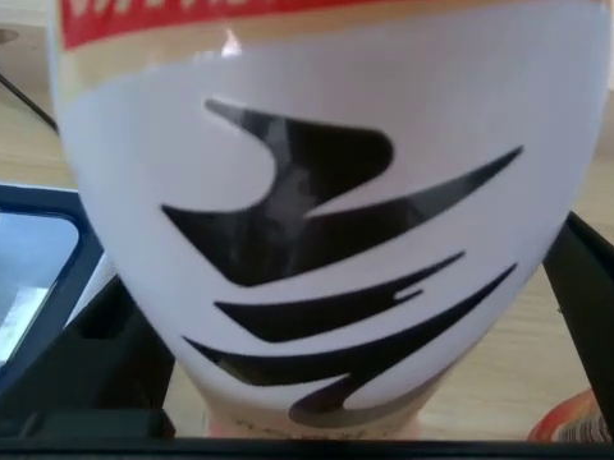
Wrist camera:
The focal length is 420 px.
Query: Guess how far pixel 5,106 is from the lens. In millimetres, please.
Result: 329
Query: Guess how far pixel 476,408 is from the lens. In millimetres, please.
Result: 161
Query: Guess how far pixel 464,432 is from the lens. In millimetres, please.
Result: 156
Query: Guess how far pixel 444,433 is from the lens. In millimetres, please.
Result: 157
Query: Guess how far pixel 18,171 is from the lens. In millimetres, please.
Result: 274
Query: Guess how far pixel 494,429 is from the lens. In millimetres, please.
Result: 155
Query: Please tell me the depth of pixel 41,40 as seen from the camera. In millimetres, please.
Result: 419
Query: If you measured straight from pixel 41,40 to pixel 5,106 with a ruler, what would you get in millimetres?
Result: 130
